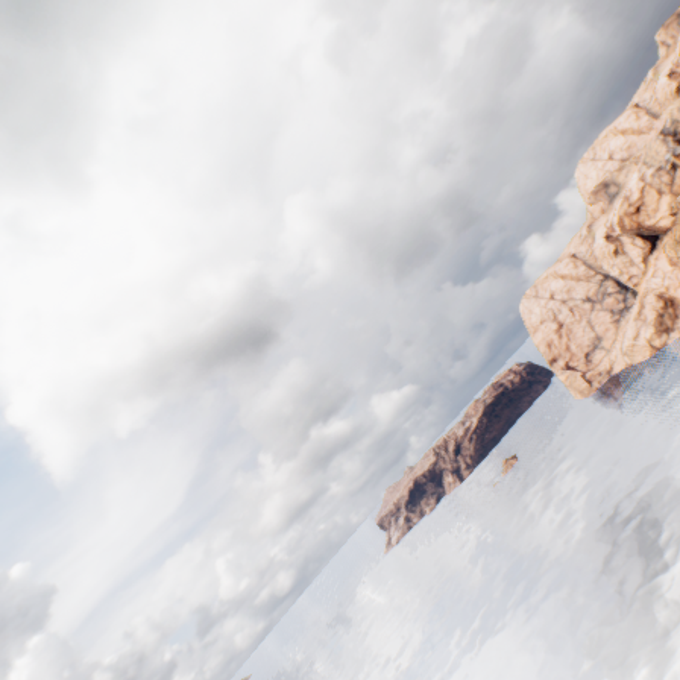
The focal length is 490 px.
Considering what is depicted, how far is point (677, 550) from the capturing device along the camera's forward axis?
55367 mm

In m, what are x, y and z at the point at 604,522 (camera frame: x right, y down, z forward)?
(35.71, 25.24, 72.84)

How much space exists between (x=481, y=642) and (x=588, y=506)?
26.5 meters

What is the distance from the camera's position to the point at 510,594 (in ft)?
264

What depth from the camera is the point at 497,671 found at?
6627cm

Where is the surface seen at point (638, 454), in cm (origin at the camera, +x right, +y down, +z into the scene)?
(4450, 1738, 8087)

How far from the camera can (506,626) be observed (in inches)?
2898

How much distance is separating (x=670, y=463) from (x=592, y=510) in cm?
1384

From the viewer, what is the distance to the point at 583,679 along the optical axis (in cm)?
5183

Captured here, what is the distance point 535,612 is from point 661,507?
21.5 m

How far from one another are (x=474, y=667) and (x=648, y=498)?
33354 millimetres

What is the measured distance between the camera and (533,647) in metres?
63.6

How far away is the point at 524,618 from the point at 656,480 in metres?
25.7

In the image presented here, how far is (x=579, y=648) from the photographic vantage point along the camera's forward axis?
56067 mm

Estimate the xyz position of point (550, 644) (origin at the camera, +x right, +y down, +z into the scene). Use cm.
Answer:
(2387, 3571, 6116)

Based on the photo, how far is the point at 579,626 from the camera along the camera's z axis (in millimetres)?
59326

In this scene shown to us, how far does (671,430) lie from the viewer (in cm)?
7769
